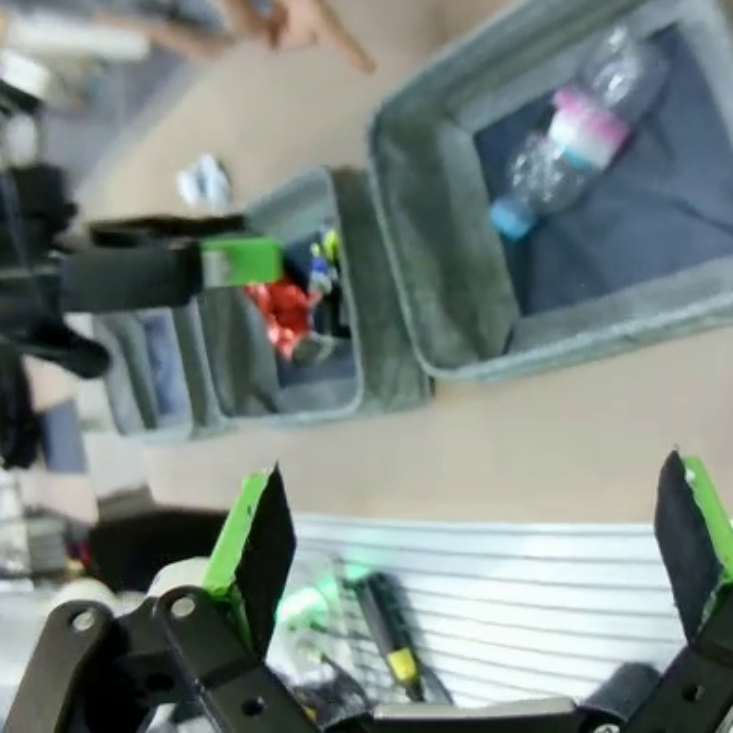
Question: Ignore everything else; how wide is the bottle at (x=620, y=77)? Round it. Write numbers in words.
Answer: Five centimetres.

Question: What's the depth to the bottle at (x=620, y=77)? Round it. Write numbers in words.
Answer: Forty-two centimetres.

